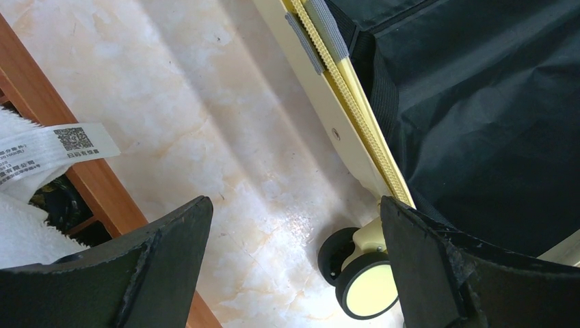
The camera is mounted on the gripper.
In a sideways sweep starting at the far right edge of the camera view, does the gripper line up with the printed tag near (49, 147) after or before its current spot?
A: before
B: after
Answer:
B
Would cropping away the left half of this picture keep the printed tag near (49, 147) in view?
A: no
B: yes
Answer:
A
